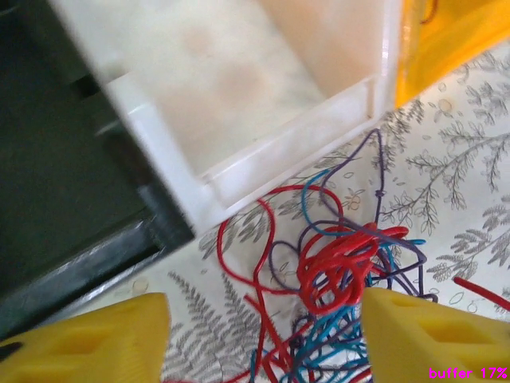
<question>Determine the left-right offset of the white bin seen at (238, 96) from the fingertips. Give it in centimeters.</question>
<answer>Left 1.4 cm</answer>
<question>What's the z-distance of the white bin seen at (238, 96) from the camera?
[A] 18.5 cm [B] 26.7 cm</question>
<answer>A</answer>
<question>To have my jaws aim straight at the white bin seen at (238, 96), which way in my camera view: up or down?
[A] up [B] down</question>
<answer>A</answer>
